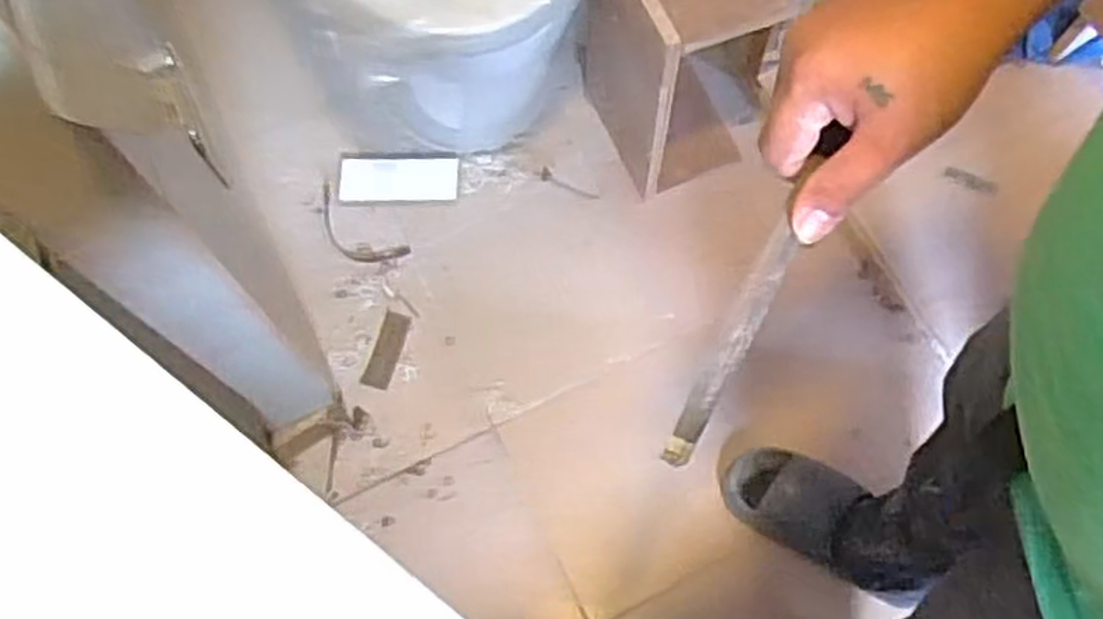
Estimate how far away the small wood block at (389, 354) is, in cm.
135.3
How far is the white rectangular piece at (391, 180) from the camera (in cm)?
143.5
